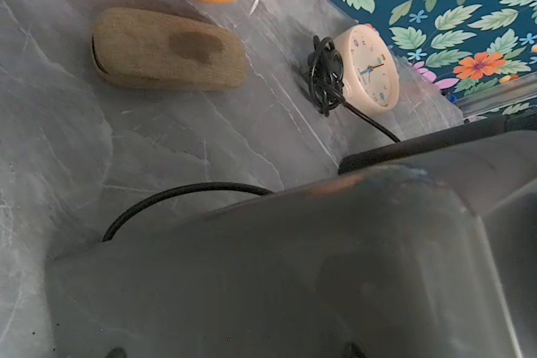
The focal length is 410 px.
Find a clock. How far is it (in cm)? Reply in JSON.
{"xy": [368, 63], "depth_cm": 59.3}
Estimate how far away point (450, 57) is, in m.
0.79
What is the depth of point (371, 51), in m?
0.61
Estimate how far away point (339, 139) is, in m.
0.55
